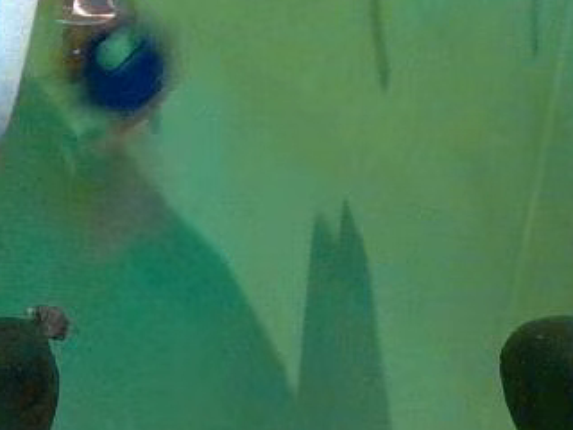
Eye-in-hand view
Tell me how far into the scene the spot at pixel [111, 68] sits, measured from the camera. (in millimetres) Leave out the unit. 156
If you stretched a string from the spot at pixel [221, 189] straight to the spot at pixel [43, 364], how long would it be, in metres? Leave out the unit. 0.108
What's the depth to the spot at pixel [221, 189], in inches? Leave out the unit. 7.5
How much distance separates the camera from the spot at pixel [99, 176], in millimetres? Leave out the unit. 162
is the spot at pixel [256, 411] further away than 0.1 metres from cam Yes.
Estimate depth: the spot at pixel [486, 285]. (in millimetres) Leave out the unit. 314
